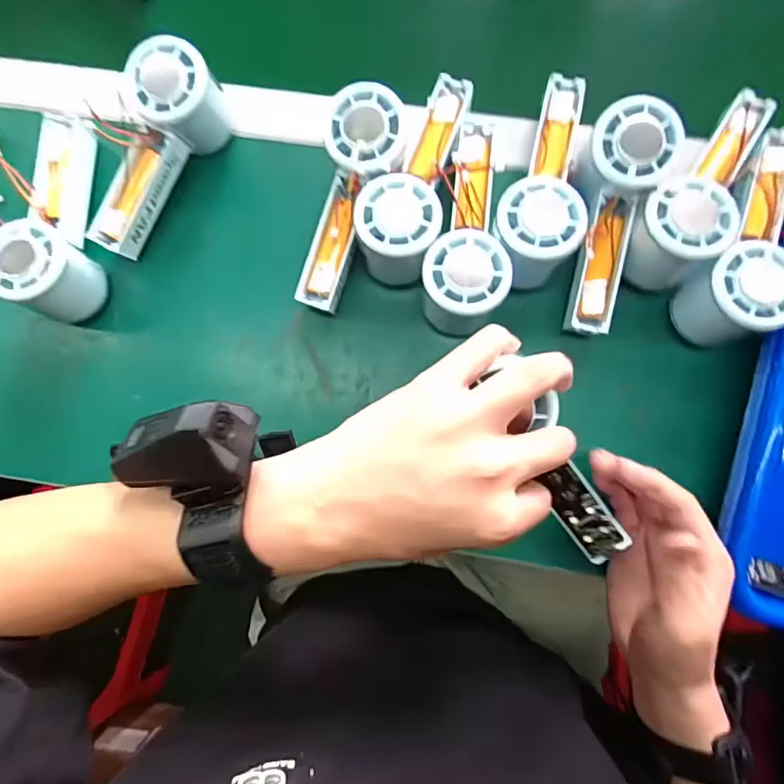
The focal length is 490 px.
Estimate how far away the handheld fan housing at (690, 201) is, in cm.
34.5
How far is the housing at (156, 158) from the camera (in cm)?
36.6
